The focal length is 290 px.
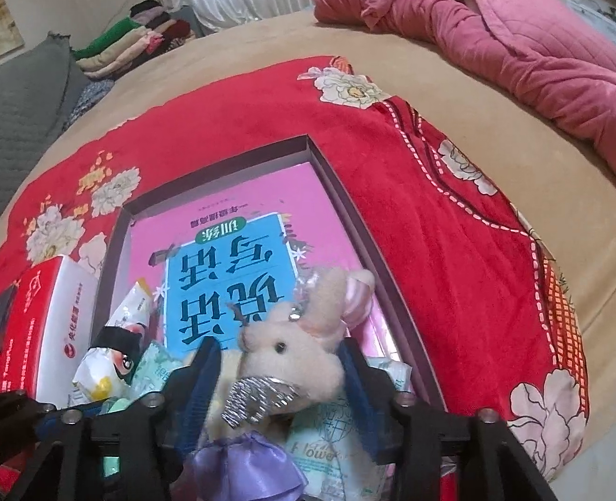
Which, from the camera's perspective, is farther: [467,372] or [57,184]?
[57,184]

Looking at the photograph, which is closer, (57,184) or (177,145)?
(177,145)

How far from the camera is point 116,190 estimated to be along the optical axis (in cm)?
37.0

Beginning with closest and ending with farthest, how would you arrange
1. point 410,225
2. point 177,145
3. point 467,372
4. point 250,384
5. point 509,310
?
point 250,384 < point 467,372 < point 509,310 < point 410,225 < point 177,145

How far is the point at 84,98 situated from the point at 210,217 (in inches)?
61.05

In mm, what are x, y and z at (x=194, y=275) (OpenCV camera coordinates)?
(-96, 20, 233)

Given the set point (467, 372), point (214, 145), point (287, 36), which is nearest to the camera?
point (467, 372)

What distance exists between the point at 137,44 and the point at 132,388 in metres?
1.944

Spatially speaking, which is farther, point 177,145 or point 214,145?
point 177,145

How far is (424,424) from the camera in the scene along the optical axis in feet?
0.212

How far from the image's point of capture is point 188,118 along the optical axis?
0.449 metres

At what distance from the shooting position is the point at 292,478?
0.098 metres

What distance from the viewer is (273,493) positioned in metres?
0.091

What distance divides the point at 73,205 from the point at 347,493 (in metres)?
0.568

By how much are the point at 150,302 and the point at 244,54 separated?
827 mm

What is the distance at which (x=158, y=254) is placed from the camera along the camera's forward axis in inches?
10.15

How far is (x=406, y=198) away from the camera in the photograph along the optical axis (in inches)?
9.42

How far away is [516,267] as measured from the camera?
182 millimetres

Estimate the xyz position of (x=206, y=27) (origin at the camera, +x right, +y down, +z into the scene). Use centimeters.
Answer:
(-80.3, -194.1, 182.1)

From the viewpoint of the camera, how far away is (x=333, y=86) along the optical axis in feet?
1.270

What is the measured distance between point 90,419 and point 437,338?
179 millimetres

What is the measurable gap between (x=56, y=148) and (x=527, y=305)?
1.315 metres

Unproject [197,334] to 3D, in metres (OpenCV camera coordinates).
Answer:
(-0.082, 0.062, 0.198)
